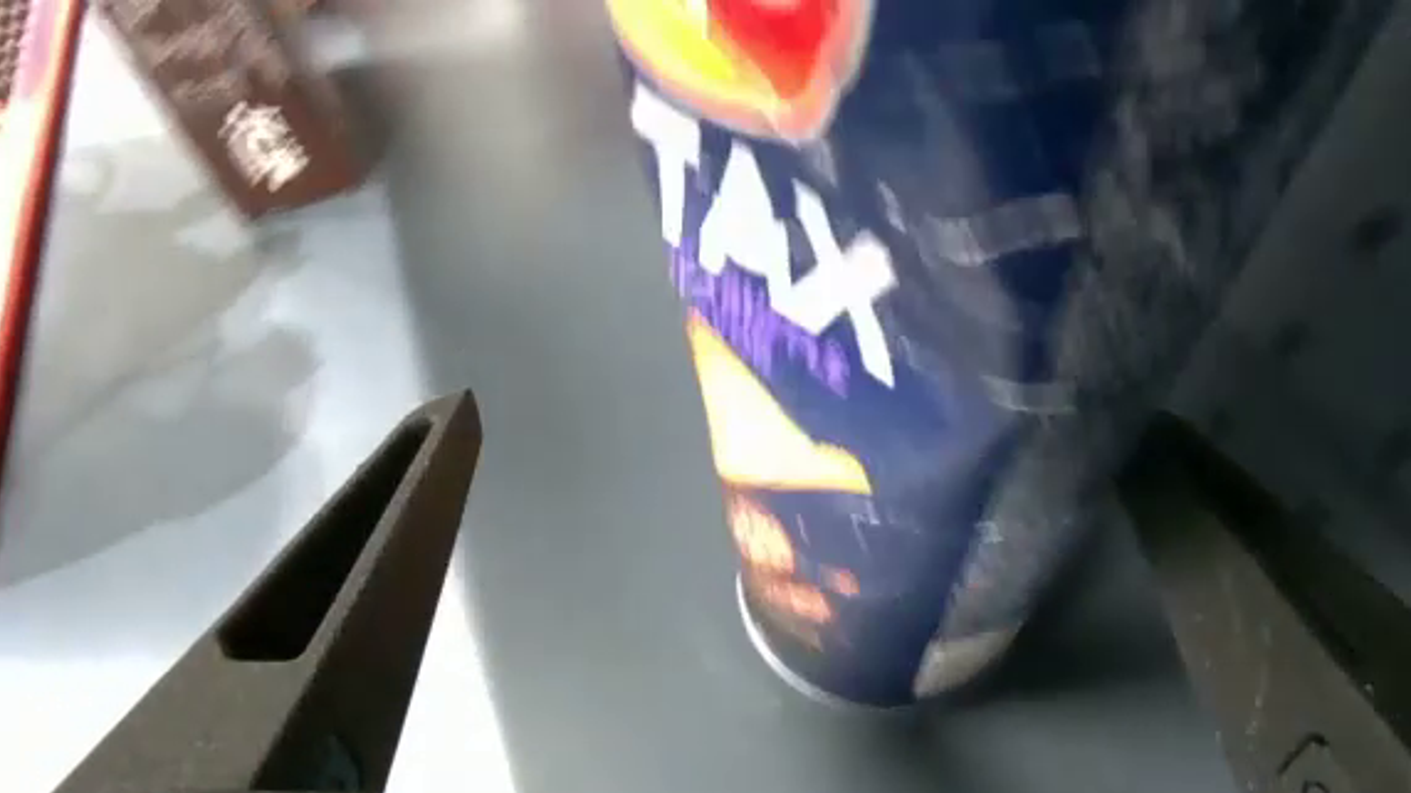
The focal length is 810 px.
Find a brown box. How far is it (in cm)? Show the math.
Position in the image: (260, 112)
Endpoints: (180, 125), (296, 49)
Span in the image = sqrt((296 - 180)^2 + (125 - 49)^2) = 139 px
True span ≈ 4.6 cm
Depth = focal length * true span / span in the image = 810 * 4.6 / 139 = 26.8 cm
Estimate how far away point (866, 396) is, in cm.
8.5
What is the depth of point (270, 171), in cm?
28.3
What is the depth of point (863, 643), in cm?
14.0
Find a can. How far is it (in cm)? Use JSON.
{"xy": [930, 329], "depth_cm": 7.4}
